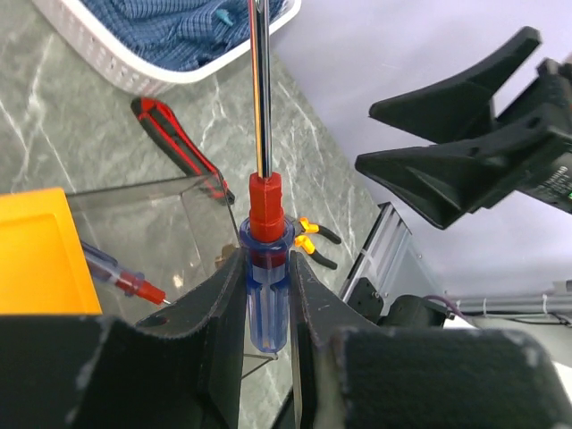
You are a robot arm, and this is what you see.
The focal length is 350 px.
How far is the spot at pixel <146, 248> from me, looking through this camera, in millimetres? 371 mm
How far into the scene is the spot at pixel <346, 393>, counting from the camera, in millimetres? 30 mm
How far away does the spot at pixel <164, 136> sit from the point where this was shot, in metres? 0.395 m
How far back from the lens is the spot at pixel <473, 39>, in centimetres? 47.5 cm
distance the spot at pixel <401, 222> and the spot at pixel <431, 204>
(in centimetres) 49.7 cm
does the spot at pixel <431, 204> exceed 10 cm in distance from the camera yes
